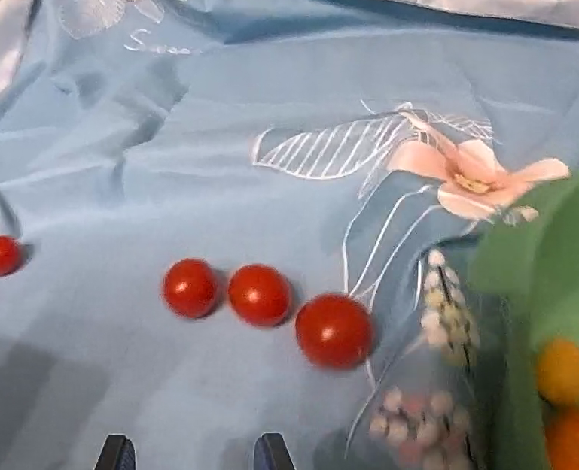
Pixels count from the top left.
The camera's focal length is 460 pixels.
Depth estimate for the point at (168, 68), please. I'd say 434 millimeters.
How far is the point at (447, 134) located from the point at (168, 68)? 284 millimeters or so.
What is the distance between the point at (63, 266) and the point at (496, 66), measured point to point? roughly 394 millimeters
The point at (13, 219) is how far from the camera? Close to 285 millimeters.
